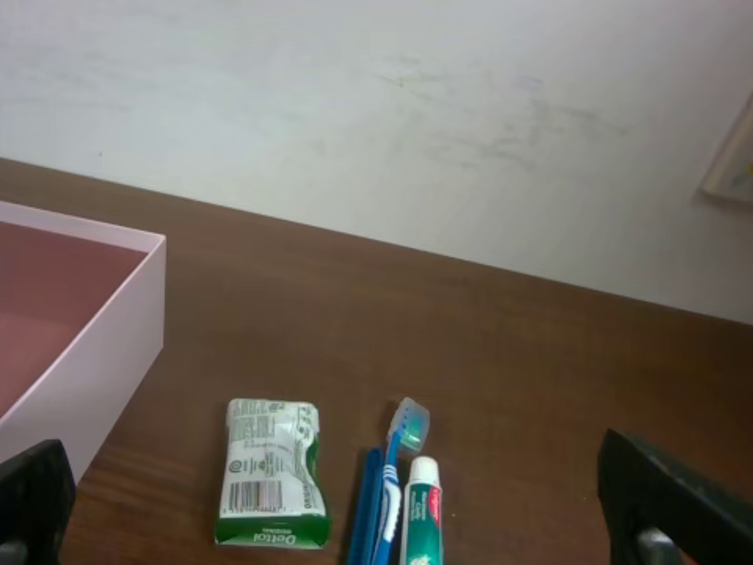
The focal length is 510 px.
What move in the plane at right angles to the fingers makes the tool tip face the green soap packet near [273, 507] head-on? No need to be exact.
left: 2 cm, then down: 13 cm

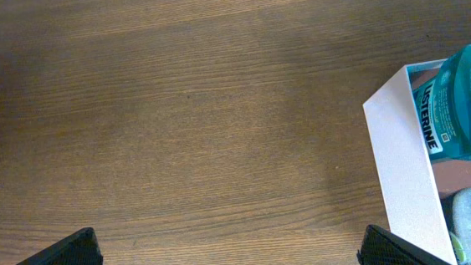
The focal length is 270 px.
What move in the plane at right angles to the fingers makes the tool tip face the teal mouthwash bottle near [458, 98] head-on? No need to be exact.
right: 15 cm, then up: 2 cm

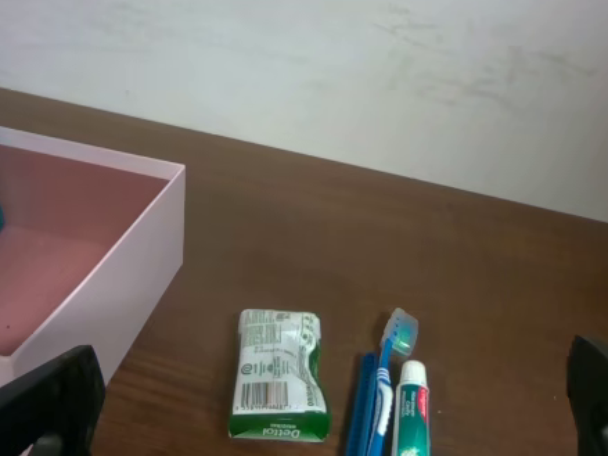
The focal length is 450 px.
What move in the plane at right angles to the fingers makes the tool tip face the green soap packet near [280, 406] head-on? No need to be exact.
left: 2 cm, then down: 13 cm

